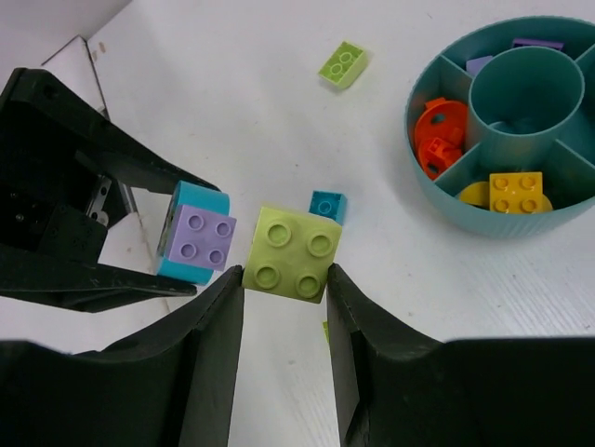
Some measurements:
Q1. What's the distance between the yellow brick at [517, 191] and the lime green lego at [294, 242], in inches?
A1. I'd say 7.4 in.

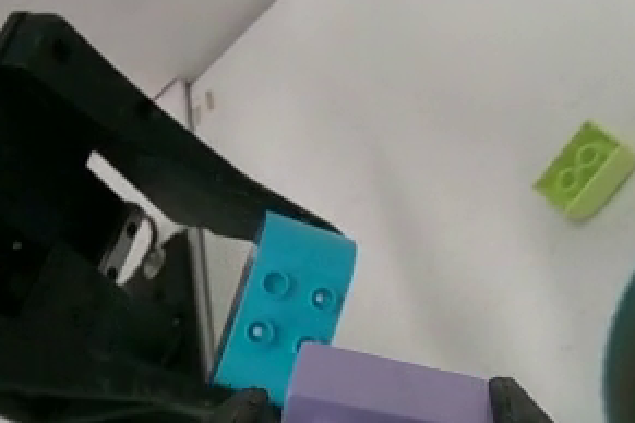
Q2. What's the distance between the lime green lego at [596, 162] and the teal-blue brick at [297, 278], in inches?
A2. I'd say 9.0 in.

